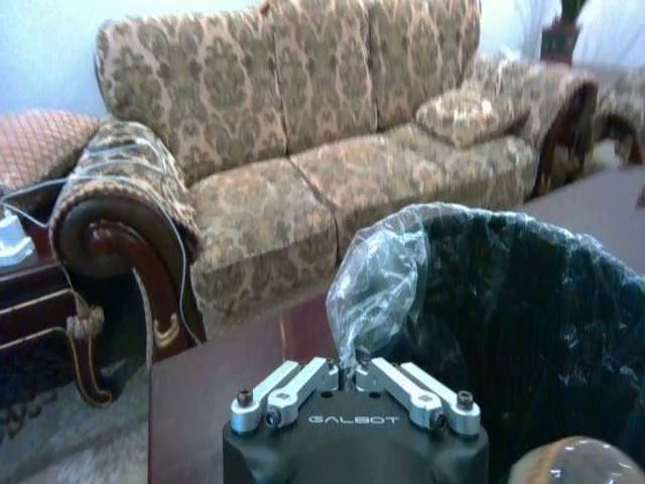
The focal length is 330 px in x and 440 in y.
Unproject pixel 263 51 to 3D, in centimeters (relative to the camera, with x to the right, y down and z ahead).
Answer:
(-28.7, -67.0, 152.7)

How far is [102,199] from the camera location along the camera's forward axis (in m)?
0.919

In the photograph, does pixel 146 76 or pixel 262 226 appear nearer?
pixel 262 226

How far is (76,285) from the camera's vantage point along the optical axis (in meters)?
1.036

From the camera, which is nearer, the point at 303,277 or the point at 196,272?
the point at 196,272

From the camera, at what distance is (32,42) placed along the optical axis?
4.598 feet

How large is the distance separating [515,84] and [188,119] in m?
1.606

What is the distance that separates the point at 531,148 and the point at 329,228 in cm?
107.1

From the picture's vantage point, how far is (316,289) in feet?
4.122

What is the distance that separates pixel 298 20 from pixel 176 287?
1087mm

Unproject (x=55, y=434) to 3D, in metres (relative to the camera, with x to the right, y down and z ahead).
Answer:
(-0.987, 0.527, 1.195)

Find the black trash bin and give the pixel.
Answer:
(524, 334)

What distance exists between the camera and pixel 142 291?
1.062 metres

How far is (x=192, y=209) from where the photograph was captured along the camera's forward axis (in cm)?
125.4

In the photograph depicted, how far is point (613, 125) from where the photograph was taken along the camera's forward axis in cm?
148.2

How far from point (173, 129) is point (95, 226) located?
60.1 cm

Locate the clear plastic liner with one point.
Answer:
(376,281)

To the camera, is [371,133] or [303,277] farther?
[371,133]

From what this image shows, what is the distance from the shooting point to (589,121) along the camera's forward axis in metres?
1.559
